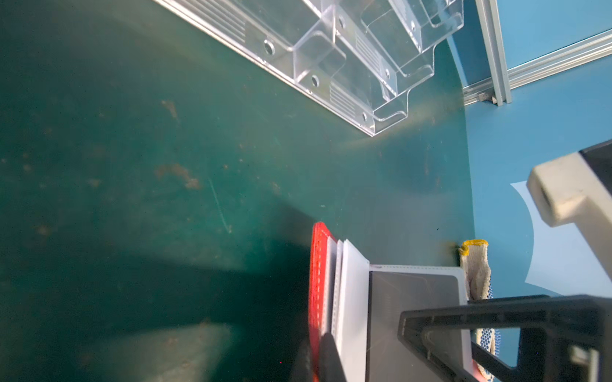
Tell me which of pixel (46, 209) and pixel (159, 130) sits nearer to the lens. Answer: pixel (46, 209)
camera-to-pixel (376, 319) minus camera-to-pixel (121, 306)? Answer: about 6.5 cm
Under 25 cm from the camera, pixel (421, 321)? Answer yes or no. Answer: yes
